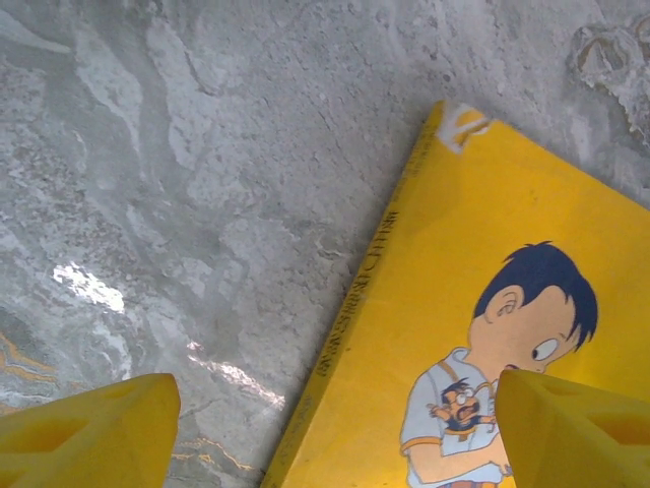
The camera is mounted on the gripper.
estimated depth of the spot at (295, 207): 127 mm.
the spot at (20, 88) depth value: 104 mm.
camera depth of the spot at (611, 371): 154 mm.
